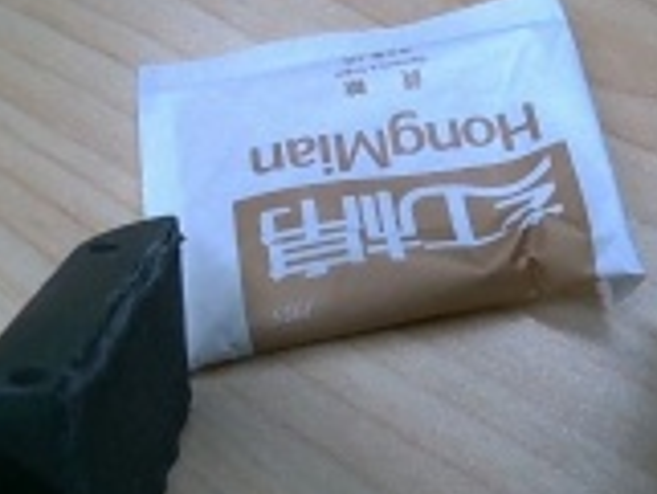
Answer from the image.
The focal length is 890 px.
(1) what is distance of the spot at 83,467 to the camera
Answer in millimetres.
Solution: Somewhere near 65 mm.
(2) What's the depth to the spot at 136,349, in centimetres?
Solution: I'd say 7.5 cm.
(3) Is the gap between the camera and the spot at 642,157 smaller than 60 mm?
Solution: Nope
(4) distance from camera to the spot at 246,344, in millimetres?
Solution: Roughly 108 mm.
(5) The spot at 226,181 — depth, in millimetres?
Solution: Estimated at 116 mm.
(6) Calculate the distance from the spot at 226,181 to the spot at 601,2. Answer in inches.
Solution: Close to 2.6 in.
